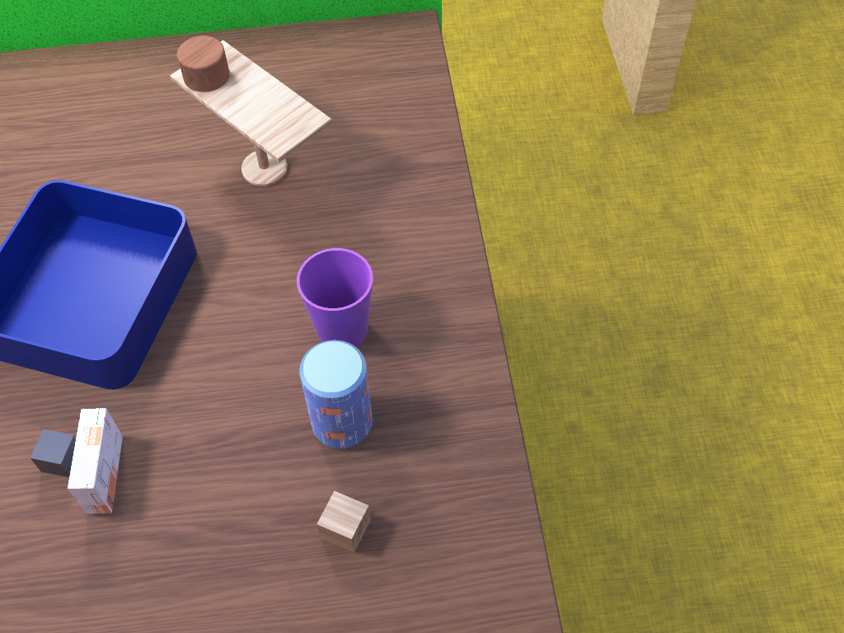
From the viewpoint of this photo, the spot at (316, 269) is 112 centimeters away.
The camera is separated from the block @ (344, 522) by 101 centimeters.
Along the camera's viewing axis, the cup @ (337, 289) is 116 centimeters out.
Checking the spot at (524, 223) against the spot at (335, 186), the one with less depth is the spot at (335, 186).
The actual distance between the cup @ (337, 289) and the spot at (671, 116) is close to 150 centimeters.
